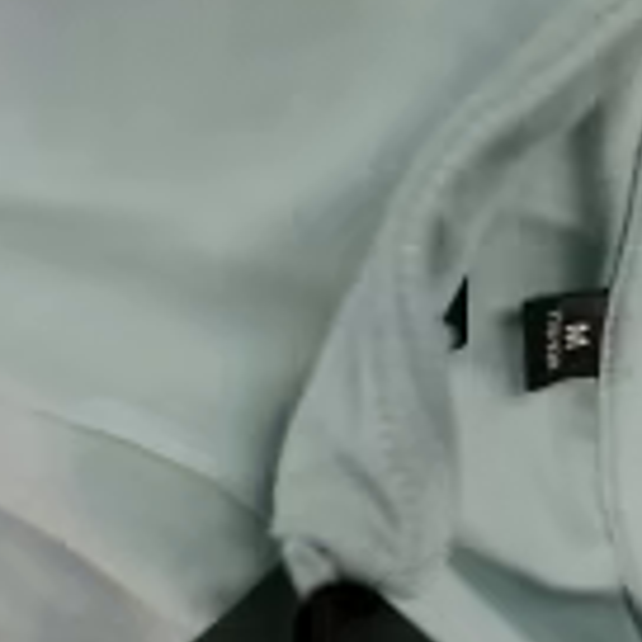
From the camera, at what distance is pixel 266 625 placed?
0.520 ft

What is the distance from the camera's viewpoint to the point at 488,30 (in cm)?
18.8

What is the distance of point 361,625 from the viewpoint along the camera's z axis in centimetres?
15.7

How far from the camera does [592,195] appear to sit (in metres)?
0.197
